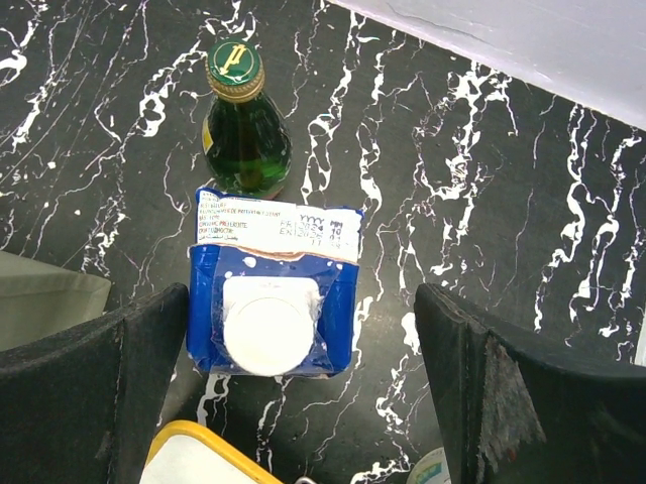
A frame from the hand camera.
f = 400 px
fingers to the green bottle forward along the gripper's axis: 5 inches
